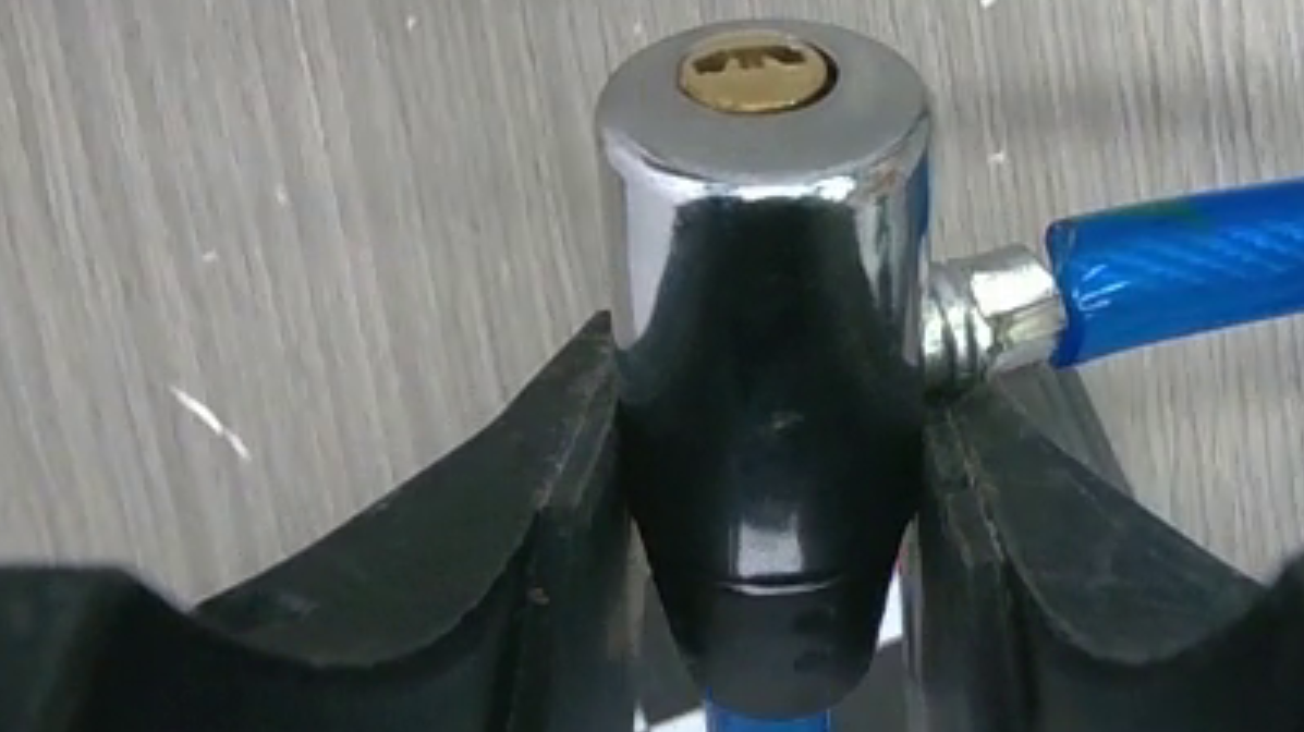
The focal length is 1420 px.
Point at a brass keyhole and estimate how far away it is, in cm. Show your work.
Position in the image: (756, 73)
Edges: (681, 73), (835, 73)
Apparent size = 835 - 681 = 154 px
Real size ≈ 1.1 cm
Distance from the camera = focal length × real size / apparent size = 1420 × 1.1 / 154 = 10.1 cm
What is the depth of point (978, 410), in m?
0.111
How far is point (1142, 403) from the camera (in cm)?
31.9
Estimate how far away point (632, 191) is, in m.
0.098
